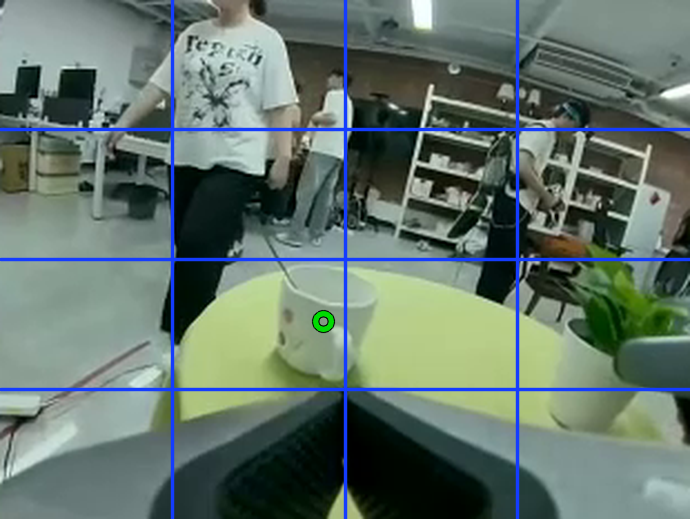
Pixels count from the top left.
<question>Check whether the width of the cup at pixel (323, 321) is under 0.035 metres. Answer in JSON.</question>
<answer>{"answer": false}</answer>
